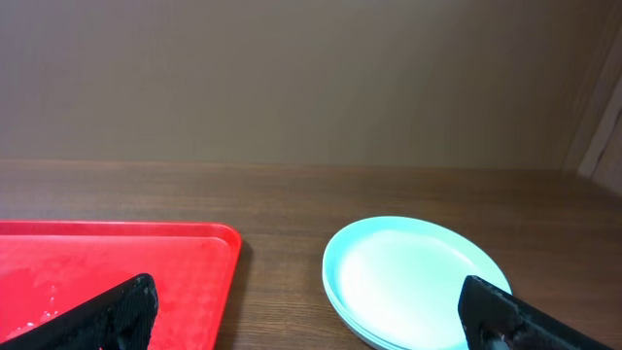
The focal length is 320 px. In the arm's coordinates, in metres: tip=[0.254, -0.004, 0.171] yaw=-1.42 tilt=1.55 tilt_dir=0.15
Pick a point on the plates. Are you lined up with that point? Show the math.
Plates: pixel (418, 277)
Where the gripper would land if lowered straight down: below the picture
Error right in the picture ≈ 0.124 m
Error up in the picture ≈ 0.192 m
Picture right, in the arm's axes = (cos(yaw), sin(yaw)) = (cos(-1.42), sin(-1.42)) = (0.150, -0.989)
Picture up, in the arm's axes = (-sin(yaw), cos(yaw)) = (0.989, 0.150)
Move = error right × picture right + error up × picture up = 0.124 × (0.150, -0.989) + 0.192 × (0.989, 0.150) = (0.208, -0.094) m
Goal = tip + move = (0.254, -0.004) + (0.208, -0.094) = (0.462, -0.098) m
Length of the move = √(0.208² + (-0.094)²) = 0.228 m
Lined up (within 0.02 m)? 0.228 ≥ 0.02, so no
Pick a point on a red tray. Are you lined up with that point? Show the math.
Red tray: pixel (116, 258)
Where the gripper would land if lowered straight down: below the picture
Error right in the picture ≈ -0.224 m
Error up in the picture ≈ 0.220 m
Picture right, in the arm's axes = (cos(yaw), sin(yaw)) = (cos(-1.42), sin(-1.42)) = (0.150, -0.989)
Picture up, in the arm's axes = (-sin(yaw), cos(yaw)) = (0.989, 0.150)
Move = error right × picture right + error up × picture up = -0.224 × (0.150, -0.989) + 0.220 × (0.989, 0.150) = (0.184, 0.255) m
Goal = tip + move = (0.254, -0.004) + (0.184, 0.255) = (0.438, 0.251) m
Length of the move = √(0.184² + 0.255²) = 0.314 m
Lined up (within 0.02 m)? 0.314 ≥ 0.02, so no
